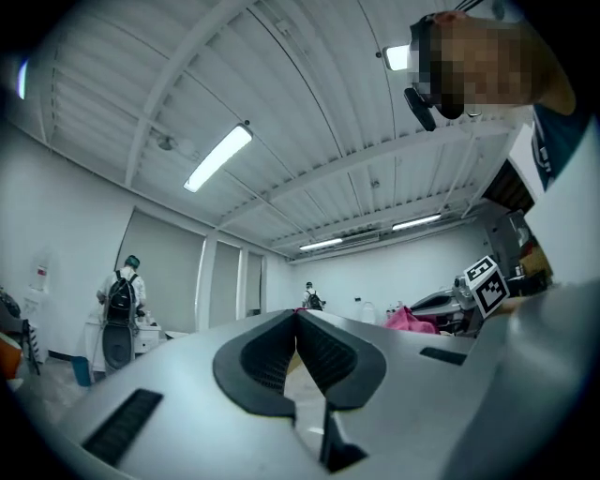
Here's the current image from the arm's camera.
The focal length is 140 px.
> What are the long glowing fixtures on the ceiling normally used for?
Lighting up the room
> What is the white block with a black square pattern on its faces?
A cube with printed markers
> whether the spot at (411, 321) is farther from the viewer than the spot at (327, 230)
Reply YES or NO.
NO.
> Which is nearer in depth, the spot at (397, 209) or the spot at (284, 149)?
The spot at (397, 209) and the spot at (284, 149) differ in depth, and the closer of them is the spot at (284, 149).
> i need the depth for the spot at (356, 229)
The estimated depth of the spot at (356, 229) from the camera is 3.78 metres.
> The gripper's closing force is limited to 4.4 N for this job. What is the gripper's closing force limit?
4.4 N
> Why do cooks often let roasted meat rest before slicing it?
To help it keep its juices
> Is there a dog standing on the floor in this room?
No, there is no dog in view.
